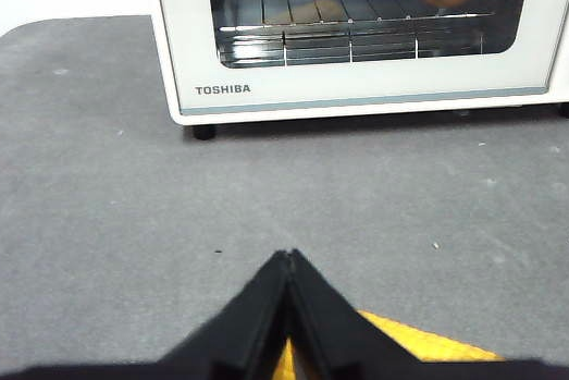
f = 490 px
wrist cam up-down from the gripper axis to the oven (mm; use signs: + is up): 30
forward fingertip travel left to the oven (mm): 273
